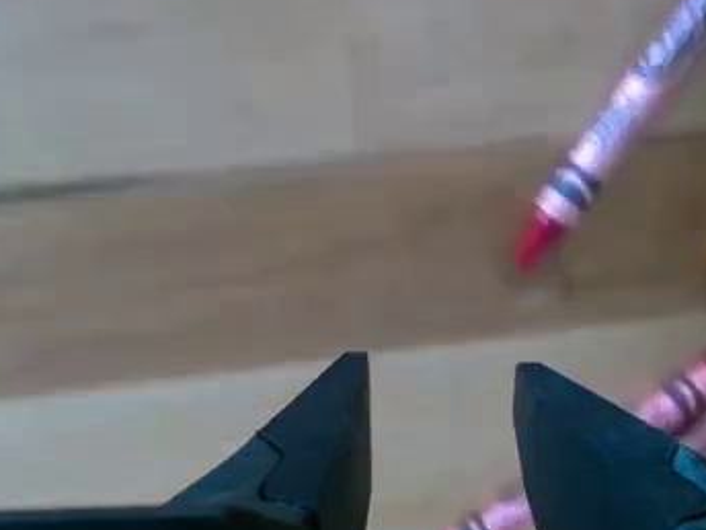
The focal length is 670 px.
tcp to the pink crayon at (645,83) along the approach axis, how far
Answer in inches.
~1.6 in.
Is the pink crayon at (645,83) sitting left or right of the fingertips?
Right.
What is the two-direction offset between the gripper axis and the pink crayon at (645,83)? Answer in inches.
1.5 in right / 1.8 in up.
